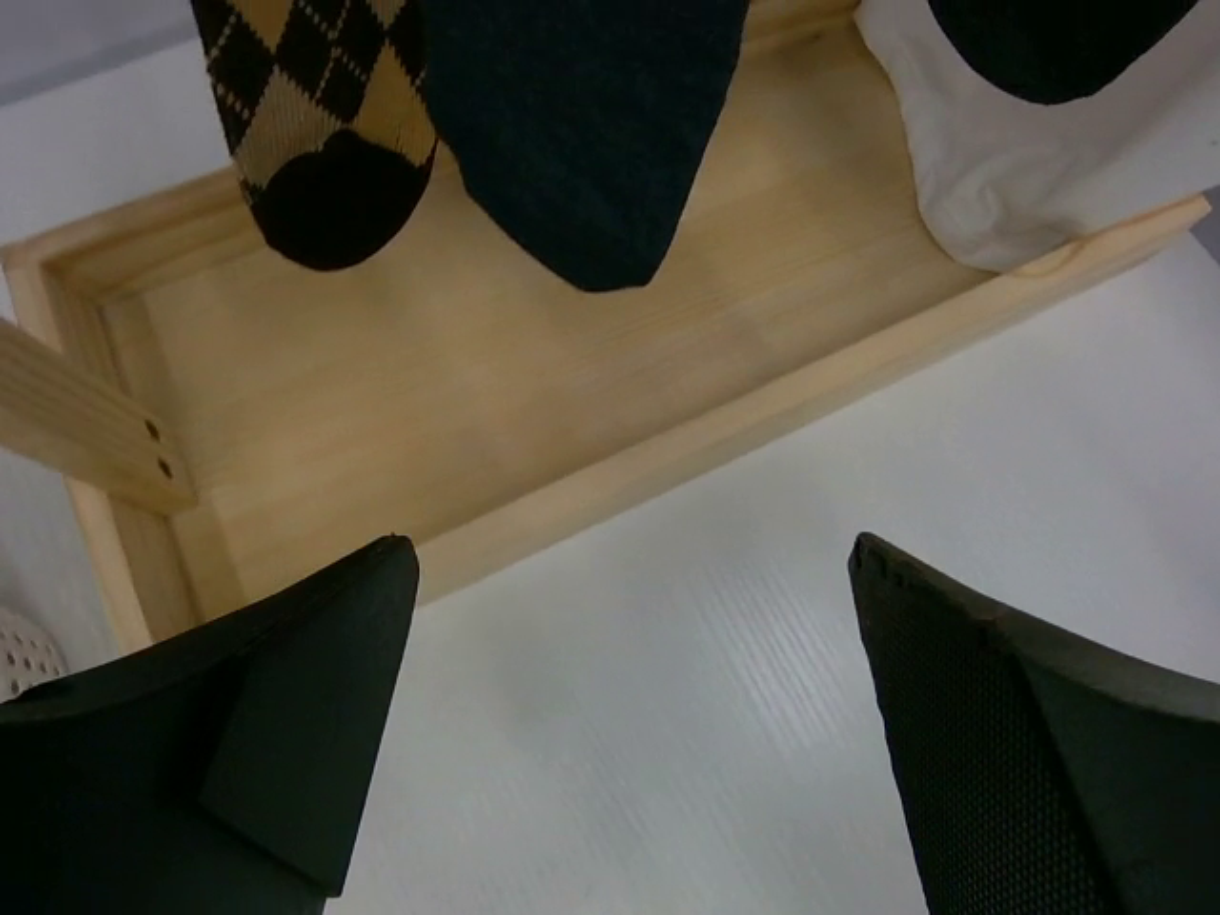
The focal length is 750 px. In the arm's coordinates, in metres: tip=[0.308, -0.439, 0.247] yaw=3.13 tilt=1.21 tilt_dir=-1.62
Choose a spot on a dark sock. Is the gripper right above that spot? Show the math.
Dark sock: at (315, 77)
Going straight down, the gripper lands at: (592, 650)
Gap right in the image ≈ -0.092 m
Gap up in the image ≈ 0.154 m
Image right, in the arm's axes = (cos(yaw), sin(yaw)) = (cos(3.13), sin(3.13)) = (-1.000, 0.012)
Image up, in the arm's axes = (-sin(yaw), cos(yaw)) = (-0.012, -1.000)
Move = gap right · image right + gap up · image up = -0.092 · (-1.000, 0.012) + 0.154 · (-0.012, -1.000) = (0.090, -0.155) m
New position = tip + move = (0.308, -0.439) + (0.090, -0.155) = (0.398, -0.594) m
Distance to move = √(0.090² + (-0.155)²) = 0.179 m
Lined up (within 0.02 m)? 0.179 ≥ 0.02, so no
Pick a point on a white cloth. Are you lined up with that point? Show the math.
White cloth: at (1018, 176)
Going straight down, the gripper lands at: (592, 650)
Gap right in the image ≈ 0.217 m
Gap up in the image ≈ 0.235 m
Image right, in the arm's axes = (cos(yaw), sin(yaw)) = (cos(3.13), sin(3.13)) = (-1.000, 0.012)
Image up, in the arm's axes = (-sin(yaw), cos(yaw)) = (-0.012, -1.000)
Move = gap right · image right + gap up · image up = 0.217 · (-1.000, 0.012) + 0.235 · (-0.012, -1.000) = (-0.220, -0.232) m
New position = tip + move = (0.308, -0.439) + (-0.220, -0.232) = (0.088, -0.671) m
Distance to move = √((-0.220)² + (-0.232)²) = 0.320 m
Lined up (within 0.02 m)? 0.320 ≥ 0.02, so no
